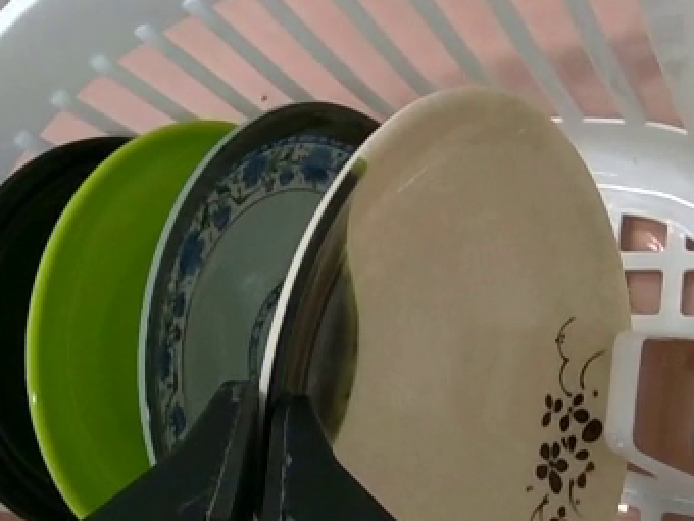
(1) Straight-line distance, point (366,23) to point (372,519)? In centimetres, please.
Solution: 19.1 cm
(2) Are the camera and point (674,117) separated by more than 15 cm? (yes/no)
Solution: Yes
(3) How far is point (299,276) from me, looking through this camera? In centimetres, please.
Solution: 14.1 cm
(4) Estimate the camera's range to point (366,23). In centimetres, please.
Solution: 24.8 cm
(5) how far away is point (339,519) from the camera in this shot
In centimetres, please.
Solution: 8.3 cm
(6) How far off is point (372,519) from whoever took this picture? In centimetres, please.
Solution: 8.4 cm
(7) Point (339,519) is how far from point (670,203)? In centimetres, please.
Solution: 22.8 cm
